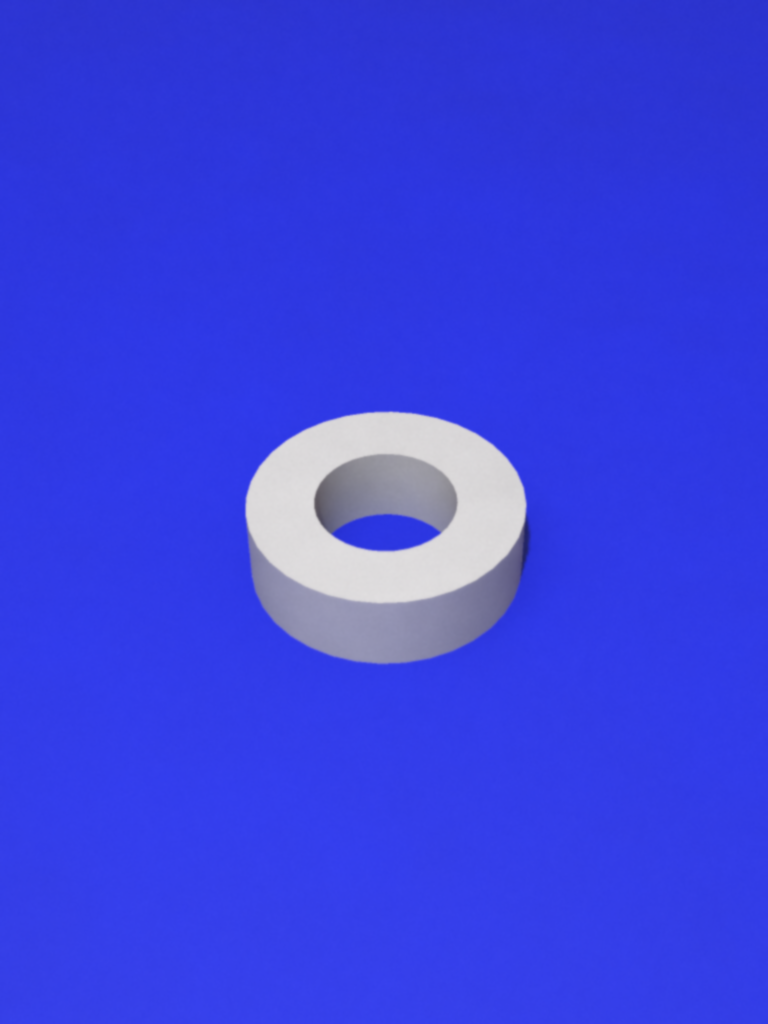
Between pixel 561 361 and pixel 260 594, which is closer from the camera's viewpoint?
pixel 260 594

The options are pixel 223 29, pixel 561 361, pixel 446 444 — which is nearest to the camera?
pixel 446 444

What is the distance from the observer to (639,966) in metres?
0.270

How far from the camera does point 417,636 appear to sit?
318 millimetres

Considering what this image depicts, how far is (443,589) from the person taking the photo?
0.313m

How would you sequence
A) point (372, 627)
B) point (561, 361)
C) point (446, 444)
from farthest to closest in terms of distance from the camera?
point (561, 361), point (446, 444), point (372, 627)

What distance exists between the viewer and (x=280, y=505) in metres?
0.332

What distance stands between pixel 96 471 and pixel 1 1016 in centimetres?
14.5

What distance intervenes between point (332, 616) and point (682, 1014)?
106 millimetres

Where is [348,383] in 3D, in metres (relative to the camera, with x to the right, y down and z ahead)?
(-0.009, -0.034, 0.394)

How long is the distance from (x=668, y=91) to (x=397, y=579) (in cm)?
26.6

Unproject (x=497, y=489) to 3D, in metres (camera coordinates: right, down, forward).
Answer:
(0.025, -0.005, 0.335)

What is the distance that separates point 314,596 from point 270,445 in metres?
0.072

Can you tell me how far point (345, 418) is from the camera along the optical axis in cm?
35.4

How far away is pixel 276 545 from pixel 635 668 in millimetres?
82

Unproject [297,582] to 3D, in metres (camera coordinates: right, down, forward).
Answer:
(-0.018, 0.015, 0.315)

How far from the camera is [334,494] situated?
34.6cm

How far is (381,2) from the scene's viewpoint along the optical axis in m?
0.562

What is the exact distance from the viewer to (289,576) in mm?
316

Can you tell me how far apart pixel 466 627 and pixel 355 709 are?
1.19 inches

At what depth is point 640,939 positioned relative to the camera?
0.898ft

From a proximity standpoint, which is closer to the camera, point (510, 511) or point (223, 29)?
point (510, 511)
